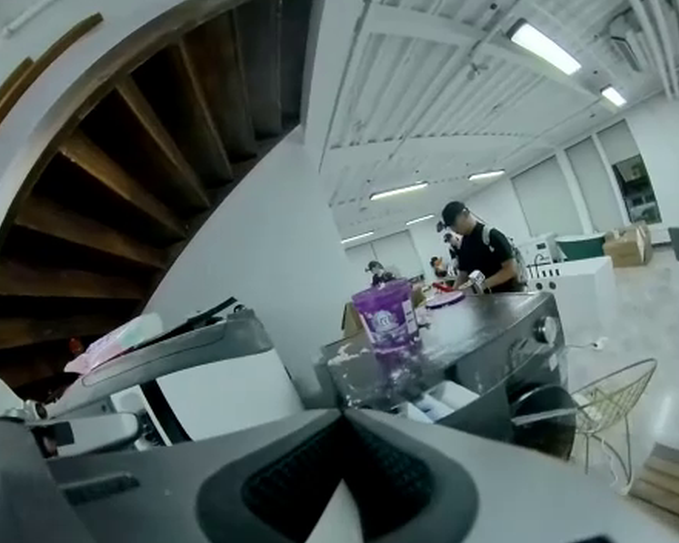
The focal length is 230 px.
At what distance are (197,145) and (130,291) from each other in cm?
106.4

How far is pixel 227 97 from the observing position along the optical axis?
1087 millimetres

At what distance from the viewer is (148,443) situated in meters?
0.314

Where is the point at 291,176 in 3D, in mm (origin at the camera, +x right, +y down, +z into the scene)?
(-396, -802, 1875)

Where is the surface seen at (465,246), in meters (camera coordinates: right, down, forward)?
(0.958, -0.201, 1.644)

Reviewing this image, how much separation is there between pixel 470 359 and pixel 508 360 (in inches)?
4.32

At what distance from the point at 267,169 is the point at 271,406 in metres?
1.809

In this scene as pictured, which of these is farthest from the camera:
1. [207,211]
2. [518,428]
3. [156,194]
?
[207,211]

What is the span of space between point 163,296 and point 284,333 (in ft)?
3.147

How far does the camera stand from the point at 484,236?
1517mm

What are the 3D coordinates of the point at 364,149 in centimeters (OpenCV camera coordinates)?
(30.5, -153.9, 278.4)

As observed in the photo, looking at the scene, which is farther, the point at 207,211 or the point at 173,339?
the point at 207,211

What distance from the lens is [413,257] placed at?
515.1 cm

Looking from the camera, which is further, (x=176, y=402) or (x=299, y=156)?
(x=299, y=156)

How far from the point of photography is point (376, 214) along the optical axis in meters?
4.579

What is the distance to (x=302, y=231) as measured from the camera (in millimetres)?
1855

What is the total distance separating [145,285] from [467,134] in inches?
169.41

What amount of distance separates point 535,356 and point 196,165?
6.137 feet

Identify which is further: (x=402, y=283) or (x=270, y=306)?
(x=270, y=306)

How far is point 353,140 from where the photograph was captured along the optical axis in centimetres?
261.8

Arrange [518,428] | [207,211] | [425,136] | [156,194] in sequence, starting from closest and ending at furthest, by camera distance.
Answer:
[518,428] < [156,194] < [207,211] < [425,136]

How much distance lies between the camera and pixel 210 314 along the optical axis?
620mm

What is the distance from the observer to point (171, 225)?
1.332 metres
